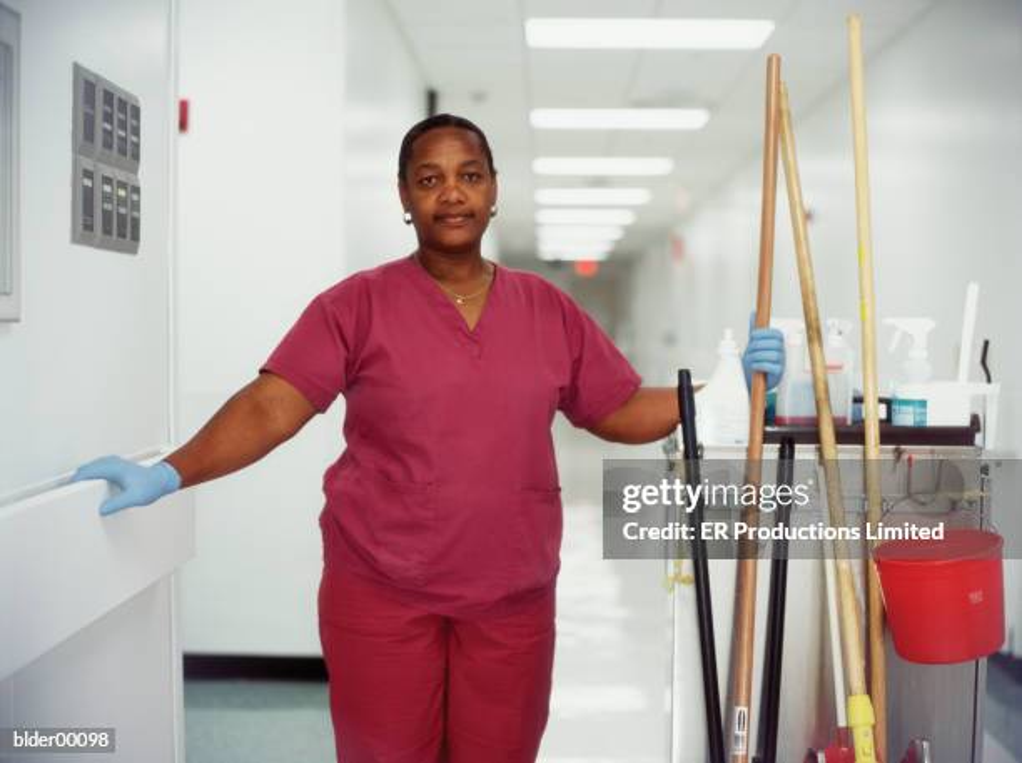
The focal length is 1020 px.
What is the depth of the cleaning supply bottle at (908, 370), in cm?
196.1
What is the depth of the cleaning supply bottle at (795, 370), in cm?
192.1
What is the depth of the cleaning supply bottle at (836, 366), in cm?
198.2
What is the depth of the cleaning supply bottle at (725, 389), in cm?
187.0
